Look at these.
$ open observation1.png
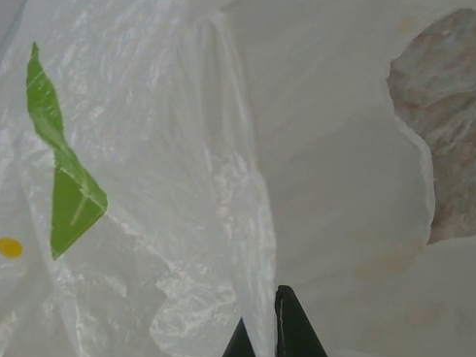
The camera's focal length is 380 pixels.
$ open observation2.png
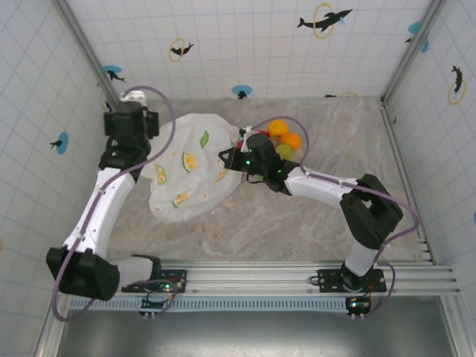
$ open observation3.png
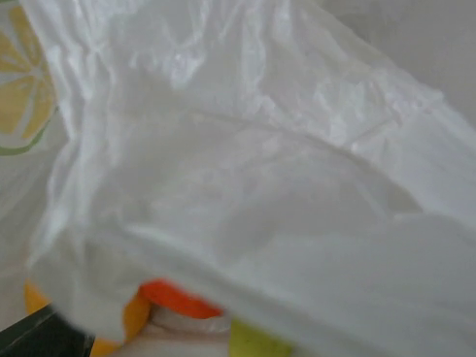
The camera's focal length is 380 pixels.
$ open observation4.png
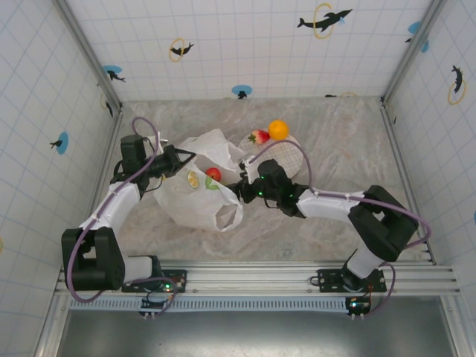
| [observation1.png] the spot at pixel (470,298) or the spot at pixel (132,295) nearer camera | the spot at pixel (470,298) |
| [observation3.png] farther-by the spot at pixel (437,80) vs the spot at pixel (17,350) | 18.8 centimetres |
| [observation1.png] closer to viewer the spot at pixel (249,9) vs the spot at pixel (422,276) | the spot at pixel (422,276) |
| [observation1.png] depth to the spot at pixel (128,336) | 30.4 centimetres |
